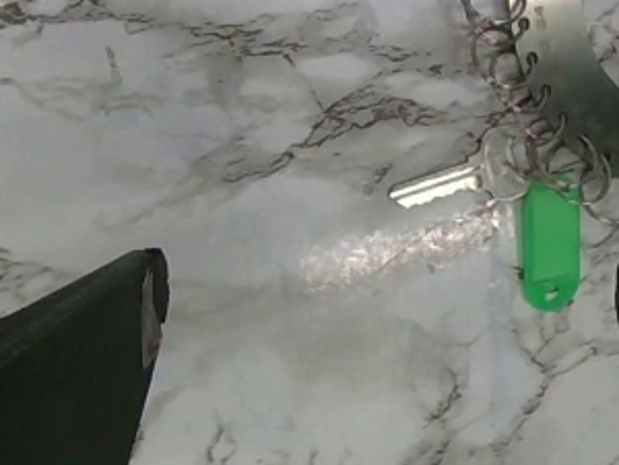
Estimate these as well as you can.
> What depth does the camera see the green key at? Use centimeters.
27.4
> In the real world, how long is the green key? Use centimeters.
4.4
